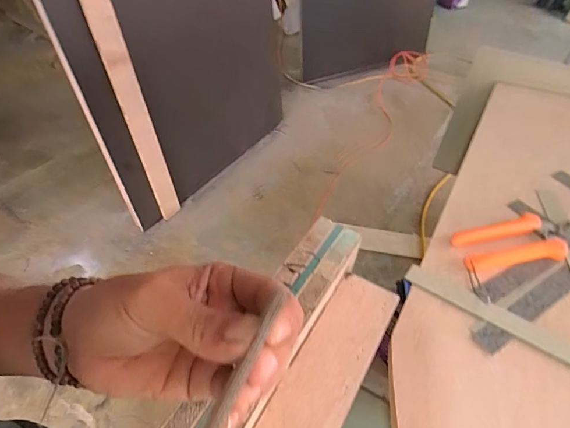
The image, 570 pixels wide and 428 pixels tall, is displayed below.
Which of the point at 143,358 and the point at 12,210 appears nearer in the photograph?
the point at 143,358

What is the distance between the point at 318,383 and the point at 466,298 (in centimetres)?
15.6

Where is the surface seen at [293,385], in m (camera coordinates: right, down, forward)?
(0.006, 0.123, 0.274)

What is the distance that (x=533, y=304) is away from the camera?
334 mm

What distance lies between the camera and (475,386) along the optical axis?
28.7cm

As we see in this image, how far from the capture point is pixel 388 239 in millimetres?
2020

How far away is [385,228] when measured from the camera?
2.091 metres

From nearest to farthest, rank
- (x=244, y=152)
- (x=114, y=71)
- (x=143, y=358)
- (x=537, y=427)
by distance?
(x=143, y=358), (x=537, y=427), (x=114, y=71), (x=244, y=152)

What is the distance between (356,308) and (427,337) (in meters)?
0.061

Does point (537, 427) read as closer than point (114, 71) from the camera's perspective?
Yes

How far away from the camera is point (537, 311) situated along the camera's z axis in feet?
1.084

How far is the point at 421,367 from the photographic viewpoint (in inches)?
11.75

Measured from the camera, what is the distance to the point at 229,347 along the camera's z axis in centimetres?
15.7

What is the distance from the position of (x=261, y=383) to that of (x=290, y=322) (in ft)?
0.089

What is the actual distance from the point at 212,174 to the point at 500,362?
7.968ft

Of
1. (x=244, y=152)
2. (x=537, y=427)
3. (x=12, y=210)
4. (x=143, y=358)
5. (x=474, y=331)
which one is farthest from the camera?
(x=244, y=152)

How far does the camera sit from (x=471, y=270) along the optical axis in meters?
0.362

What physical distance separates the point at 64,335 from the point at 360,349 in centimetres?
20.1

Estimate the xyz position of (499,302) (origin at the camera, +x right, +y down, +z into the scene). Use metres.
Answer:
(0.187, 0.077, 0.337)

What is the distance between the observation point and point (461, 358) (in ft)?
0.990

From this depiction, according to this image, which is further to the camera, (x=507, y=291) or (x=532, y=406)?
(x=507, y=291)

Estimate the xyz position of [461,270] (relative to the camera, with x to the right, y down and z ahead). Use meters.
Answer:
(0.166, 0.054, 0.364)

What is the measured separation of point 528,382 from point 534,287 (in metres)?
0.093
